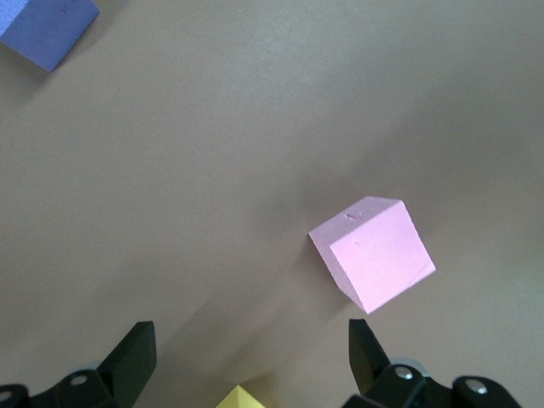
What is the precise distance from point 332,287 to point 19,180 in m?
0.270

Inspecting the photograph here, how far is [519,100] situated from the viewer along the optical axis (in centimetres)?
30.7

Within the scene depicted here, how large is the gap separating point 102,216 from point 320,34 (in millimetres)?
234

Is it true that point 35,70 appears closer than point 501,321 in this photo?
Yes

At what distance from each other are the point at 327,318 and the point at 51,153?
0.268 m

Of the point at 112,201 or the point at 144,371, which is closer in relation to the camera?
the point at 144,371

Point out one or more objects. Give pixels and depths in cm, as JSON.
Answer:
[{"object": "loose pink cube", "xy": [374, 253], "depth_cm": 23.9}]

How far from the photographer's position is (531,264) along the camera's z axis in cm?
32.6

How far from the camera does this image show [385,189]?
0.971 feet

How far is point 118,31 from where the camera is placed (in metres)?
0.252

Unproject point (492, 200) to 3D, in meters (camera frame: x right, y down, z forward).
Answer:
(0.210, -0.005, 0.313)

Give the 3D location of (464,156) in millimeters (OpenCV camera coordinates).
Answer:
(178, -45, 304)

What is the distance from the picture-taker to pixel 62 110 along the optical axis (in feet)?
0.825

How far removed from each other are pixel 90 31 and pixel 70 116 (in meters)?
0.067

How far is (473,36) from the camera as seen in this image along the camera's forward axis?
11.59 inches

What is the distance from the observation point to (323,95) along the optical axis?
28.0 cm

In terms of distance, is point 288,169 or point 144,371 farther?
point 288,169

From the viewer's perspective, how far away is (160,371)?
27.9 cm
